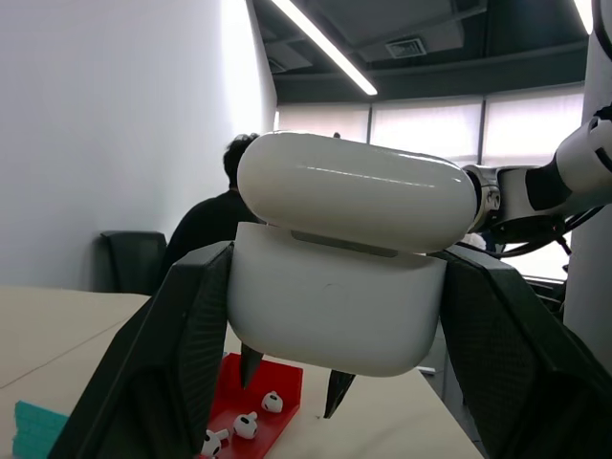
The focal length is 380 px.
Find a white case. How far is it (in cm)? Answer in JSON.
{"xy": [342, 310], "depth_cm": 8.4}
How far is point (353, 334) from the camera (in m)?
0.08
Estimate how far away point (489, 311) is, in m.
0.07
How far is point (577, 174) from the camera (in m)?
0.30
